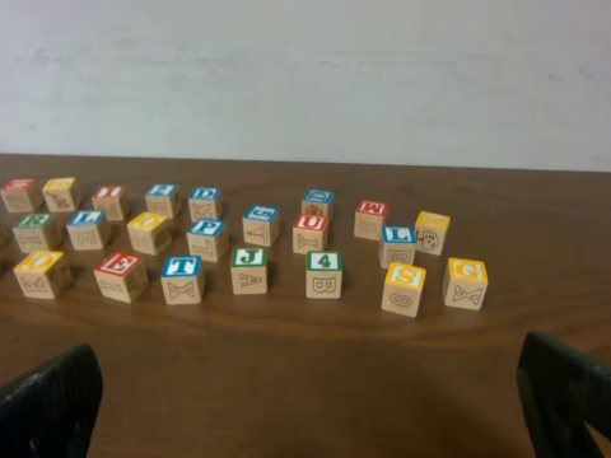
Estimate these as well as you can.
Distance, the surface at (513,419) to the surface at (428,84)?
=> 430 millimetres
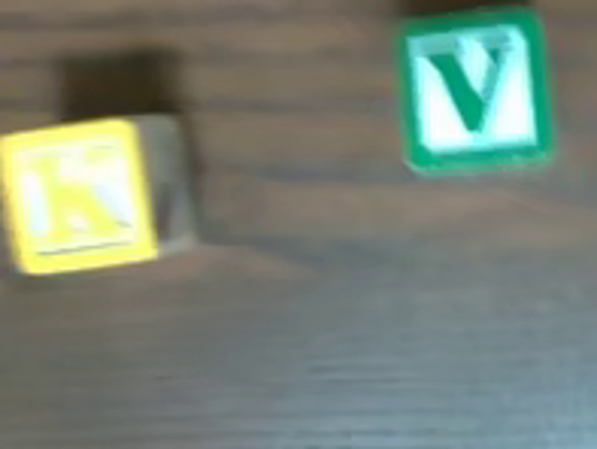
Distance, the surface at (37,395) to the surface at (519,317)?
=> 122 millimetres
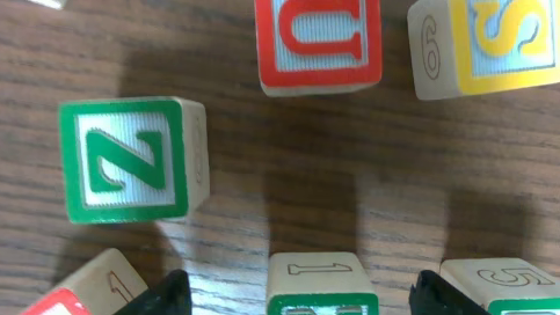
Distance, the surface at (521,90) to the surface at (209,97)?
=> 103 millimetres
